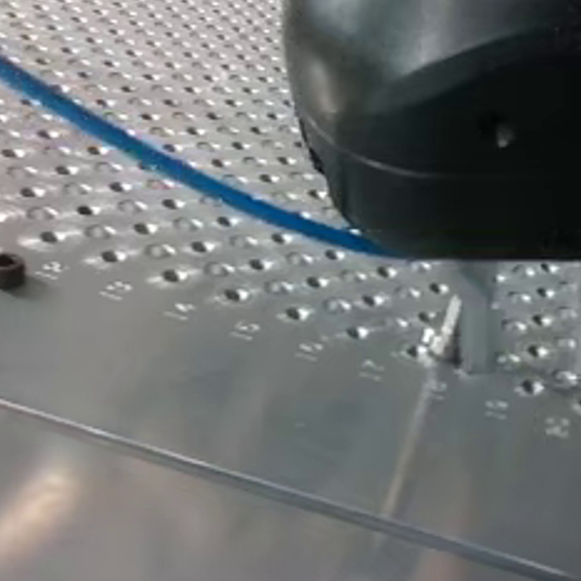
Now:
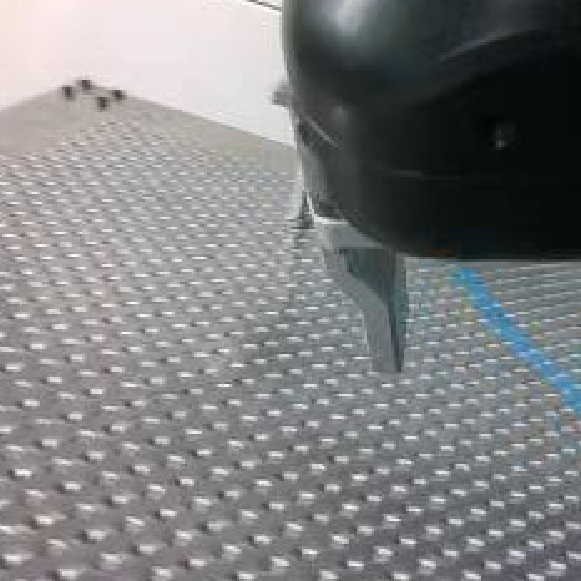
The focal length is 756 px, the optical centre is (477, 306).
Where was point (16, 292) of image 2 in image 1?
out of view
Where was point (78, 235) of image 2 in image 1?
out of view
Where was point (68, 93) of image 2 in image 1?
out of view
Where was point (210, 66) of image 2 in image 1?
out of view
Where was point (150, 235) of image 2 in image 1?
out of view
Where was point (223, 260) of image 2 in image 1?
out of view
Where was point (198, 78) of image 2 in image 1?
out of view
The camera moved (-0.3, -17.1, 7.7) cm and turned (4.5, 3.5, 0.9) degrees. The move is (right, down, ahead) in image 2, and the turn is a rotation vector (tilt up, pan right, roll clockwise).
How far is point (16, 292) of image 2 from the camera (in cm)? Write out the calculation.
In image 1: out of view, so can't triangulate
Depth by eye ~ 41.3 cm
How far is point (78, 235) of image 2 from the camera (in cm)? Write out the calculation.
In image 1: out of view, so can't triangulate
Depth by eye ~ 48.0 cm
